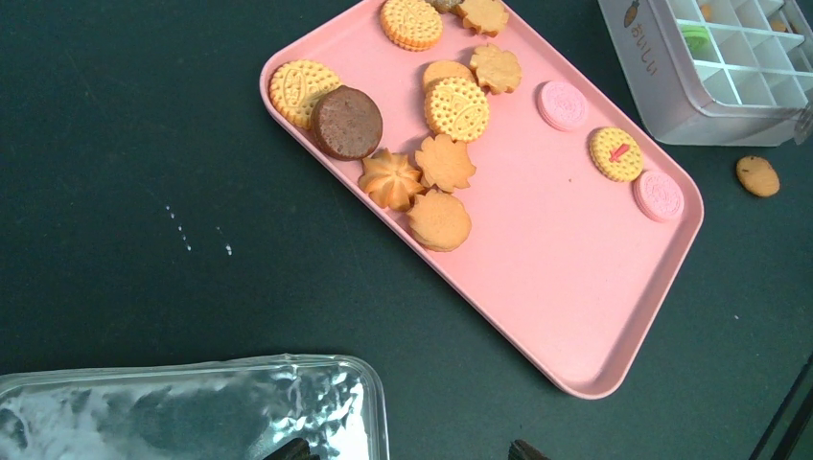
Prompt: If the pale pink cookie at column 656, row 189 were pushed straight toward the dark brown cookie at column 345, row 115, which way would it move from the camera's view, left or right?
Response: left

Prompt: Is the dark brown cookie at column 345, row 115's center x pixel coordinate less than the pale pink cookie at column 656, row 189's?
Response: yes

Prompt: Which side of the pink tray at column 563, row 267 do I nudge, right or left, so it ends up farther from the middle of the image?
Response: left

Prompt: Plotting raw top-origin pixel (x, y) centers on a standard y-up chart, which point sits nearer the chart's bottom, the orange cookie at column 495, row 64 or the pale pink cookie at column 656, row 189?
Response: the orange cookie

